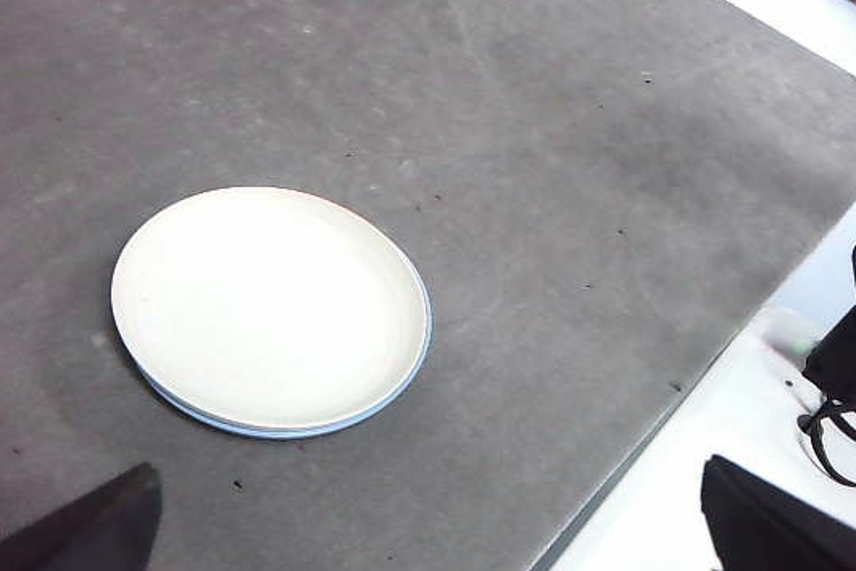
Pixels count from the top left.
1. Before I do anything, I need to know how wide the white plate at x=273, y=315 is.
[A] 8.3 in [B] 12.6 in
[A] 8.3 in
